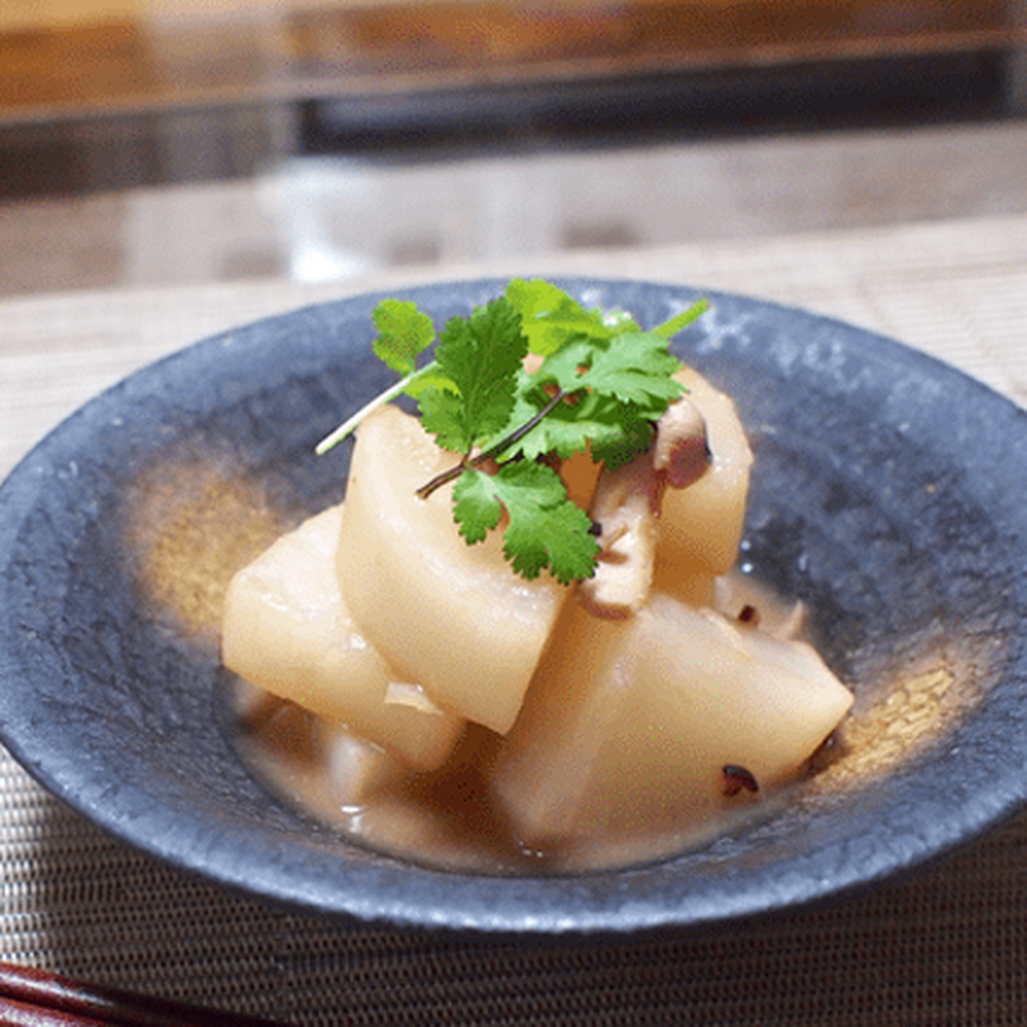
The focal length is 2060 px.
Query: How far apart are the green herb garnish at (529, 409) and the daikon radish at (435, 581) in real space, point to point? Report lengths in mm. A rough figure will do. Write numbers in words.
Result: Thirty-two millimetres.
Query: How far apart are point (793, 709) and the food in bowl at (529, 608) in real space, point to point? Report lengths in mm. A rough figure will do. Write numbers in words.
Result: Forty-one millimetres.
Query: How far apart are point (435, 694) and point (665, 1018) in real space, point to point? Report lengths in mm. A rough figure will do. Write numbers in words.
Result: Fifty-four millimetres.
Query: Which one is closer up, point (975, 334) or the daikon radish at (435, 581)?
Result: The daikon radish at (435, 581).
